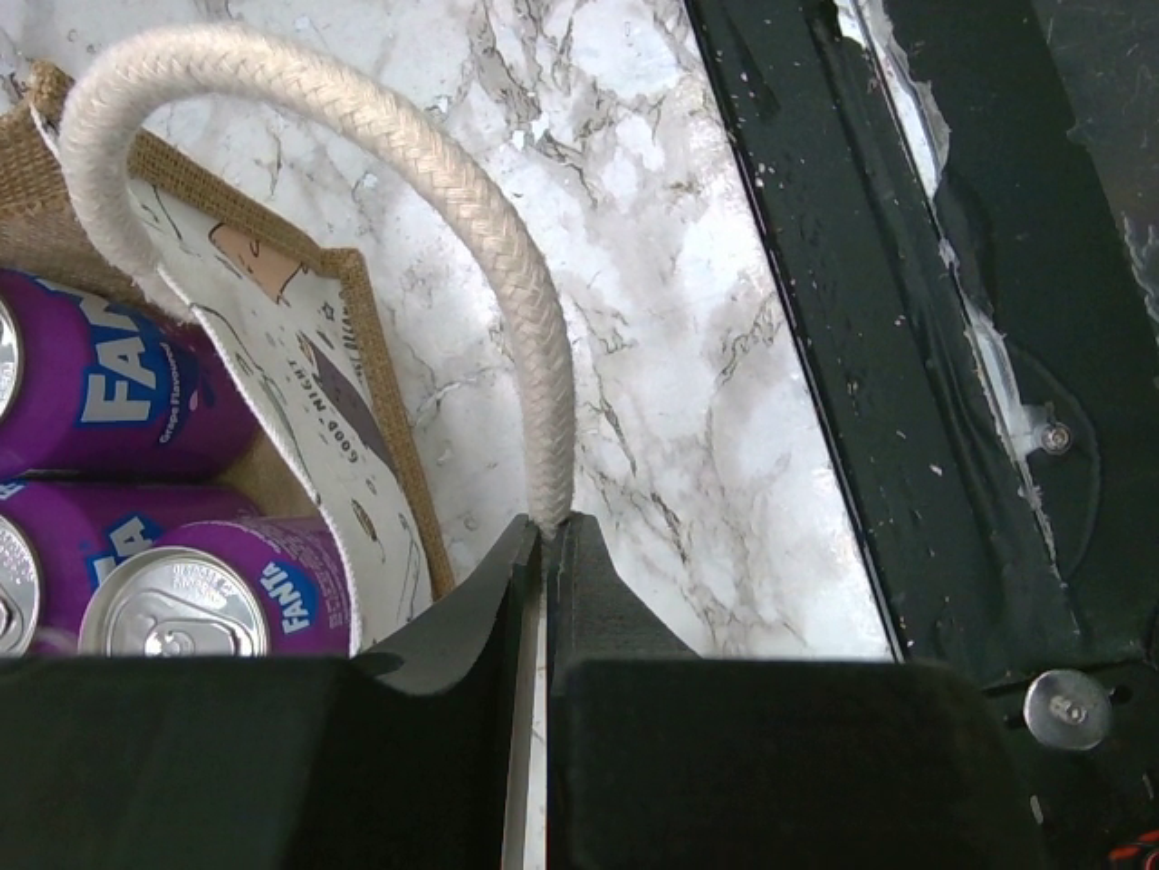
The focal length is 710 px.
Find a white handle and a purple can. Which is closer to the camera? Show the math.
White handle: at (167, 64), depth ~ 10.0 cm
Purple can: at (111, 390), depth ~ 22.0 cm
Comparison: 10.0 < 22.0
Answer: white handle
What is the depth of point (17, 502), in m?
0.199
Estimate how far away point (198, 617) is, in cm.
18.6
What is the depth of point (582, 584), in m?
0.102
